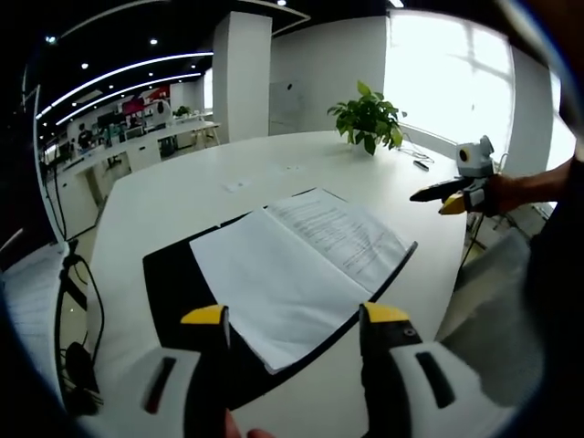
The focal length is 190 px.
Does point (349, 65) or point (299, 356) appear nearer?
point (299, 356)

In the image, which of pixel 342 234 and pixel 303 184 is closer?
pixel 342 234

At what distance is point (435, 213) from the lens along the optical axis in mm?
475

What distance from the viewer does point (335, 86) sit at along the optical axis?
7.601 ft

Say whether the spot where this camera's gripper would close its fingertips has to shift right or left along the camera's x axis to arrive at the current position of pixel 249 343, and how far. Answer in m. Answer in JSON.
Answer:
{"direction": "left", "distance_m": 0.059}

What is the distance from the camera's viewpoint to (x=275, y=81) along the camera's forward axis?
301.0 cm

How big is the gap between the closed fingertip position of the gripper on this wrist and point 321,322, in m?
0.14

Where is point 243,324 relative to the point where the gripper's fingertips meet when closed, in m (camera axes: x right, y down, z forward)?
(-0.071, 0.081, 0.106)

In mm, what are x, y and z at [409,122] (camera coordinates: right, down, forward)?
(1449, -1210, 1875)

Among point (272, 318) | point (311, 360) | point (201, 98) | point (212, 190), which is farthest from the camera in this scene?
point (201, 98)

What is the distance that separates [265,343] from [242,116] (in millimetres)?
2980

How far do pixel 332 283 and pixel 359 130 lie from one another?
2.637ft

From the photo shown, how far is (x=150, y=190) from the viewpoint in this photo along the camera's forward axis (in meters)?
0.54

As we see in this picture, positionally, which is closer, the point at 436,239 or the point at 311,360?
the point at 311,360

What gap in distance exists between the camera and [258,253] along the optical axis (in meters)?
0.33

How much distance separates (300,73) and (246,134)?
1.45m

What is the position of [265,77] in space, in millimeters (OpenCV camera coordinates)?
(-445, -2195, 2360)

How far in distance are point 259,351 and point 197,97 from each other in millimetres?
7639

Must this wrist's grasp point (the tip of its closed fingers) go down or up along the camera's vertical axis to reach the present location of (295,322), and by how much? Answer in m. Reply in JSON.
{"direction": "down", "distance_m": 0.078}

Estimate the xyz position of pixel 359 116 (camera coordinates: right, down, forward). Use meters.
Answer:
(0.317, -0.492, 0.789)

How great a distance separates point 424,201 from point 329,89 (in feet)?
9.38

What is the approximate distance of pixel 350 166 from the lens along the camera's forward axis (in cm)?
73.3

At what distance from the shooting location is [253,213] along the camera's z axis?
1.393 feet

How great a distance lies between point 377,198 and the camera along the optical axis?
0.52 metres

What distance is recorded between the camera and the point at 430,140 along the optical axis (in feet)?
5.64

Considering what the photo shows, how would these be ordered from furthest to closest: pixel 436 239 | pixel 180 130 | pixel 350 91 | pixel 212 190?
pixel 350 91, pixel 180 130, pixel 212 190, pixel 436 239

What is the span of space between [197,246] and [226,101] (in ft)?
8.87
